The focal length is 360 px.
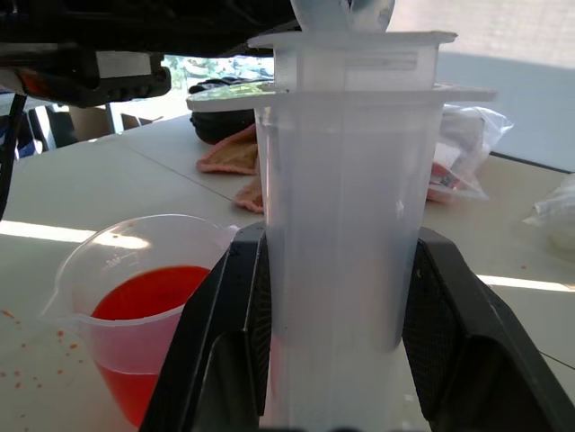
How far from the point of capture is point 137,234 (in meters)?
0.240

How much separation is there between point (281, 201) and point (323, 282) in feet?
0.065

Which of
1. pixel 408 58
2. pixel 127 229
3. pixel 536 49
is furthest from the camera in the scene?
pixel 536 49

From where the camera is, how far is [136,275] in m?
0.244

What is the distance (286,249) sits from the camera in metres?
0.078

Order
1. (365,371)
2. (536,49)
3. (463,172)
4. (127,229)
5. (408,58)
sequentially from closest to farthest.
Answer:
1. (408,58)
2. (365,371)
3. (127,229)
4. (463,172)
5. (536,49)

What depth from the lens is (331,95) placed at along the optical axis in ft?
0.214

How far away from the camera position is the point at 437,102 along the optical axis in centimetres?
6.8

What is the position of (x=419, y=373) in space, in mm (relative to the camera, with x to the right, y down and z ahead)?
(28, 32, 72)

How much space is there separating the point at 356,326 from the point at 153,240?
19.5 cm

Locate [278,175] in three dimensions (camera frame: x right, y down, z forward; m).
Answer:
(-0.001, -0.008, 0.074)

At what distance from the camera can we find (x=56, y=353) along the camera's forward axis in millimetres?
270

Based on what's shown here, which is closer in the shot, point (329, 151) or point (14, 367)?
point (329, 151)

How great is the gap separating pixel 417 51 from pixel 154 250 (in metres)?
0.221

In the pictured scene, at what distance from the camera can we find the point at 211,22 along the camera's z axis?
70mm

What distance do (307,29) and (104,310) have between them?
0.698 feet

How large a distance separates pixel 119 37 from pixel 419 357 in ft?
0.321

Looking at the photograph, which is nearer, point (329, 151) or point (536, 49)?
point (329, 151)

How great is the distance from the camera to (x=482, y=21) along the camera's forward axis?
66.4 centimetres

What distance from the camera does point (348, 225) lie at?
72 mm

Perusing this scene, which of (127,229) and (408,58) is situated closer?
(408,58)

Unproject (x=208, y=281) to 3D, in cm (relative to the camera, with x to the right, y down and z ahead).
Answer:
(-1.4, 1.3, 6.9)

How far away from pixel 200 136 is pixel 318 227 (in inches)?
23.28
